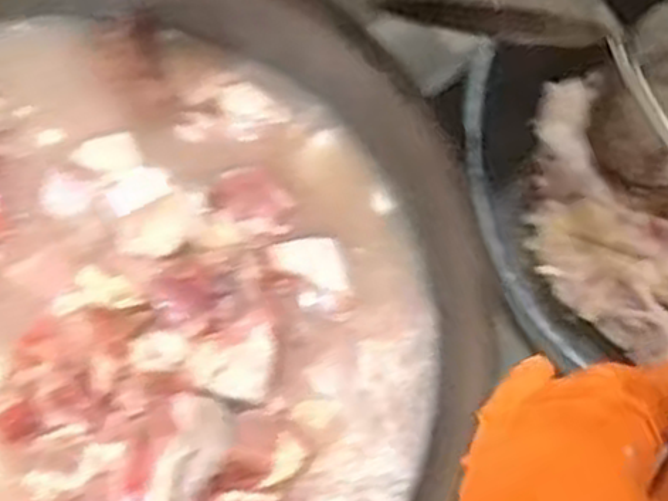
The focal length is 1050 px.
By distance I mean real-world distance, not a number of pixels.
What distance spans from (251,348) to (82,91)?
22.9cm

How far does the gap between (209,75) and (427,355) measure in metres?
0.220

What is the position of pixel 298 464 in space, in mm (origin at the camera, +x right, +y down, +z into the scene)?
(-16, 110, 545)

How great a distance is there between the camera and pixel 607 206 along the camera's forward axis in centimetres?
81.4

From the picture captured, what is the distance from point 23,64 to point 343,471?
33.0cm

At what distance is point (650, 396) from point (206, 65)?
1.207 feet

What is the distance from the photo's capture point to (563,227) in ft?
2.658

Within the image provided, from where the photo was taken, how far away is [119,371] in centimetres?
57.2

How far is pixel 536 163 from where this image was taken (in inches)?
32.85

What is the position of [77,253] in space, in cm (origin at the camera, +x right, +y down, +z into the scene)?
(-14.1, 0.3, 64.2)

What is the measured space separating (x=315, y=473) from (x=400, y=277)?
0.388ft

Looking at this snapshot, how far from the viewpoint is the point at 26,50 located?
0.705m

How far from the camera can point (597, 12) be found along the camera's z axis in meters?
0.417

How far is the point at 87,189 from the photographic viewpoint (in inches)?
25.57

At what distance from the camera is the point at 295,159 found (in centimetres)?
63.6

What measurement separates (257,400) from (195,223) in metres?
0.113

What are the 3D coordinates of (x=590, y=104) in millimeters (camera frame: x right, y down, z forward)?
(211, -120, 846)

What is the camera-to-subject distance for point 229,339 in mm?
579
